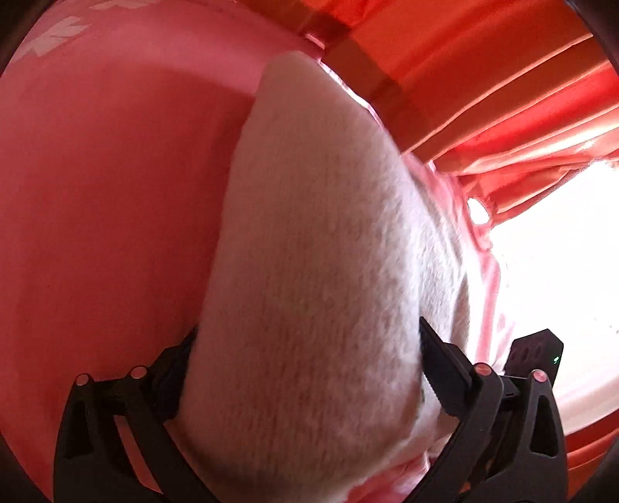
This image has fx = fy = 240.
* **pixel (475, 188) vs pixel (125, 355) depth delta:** 605 millimetres
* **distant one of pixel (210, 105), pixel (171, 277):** Pixel (210, 105)
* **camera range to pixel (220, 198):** 119 millimetres
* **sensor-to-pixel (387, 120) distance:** 338 millimetres
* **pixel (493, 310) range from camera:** 540 millimetres
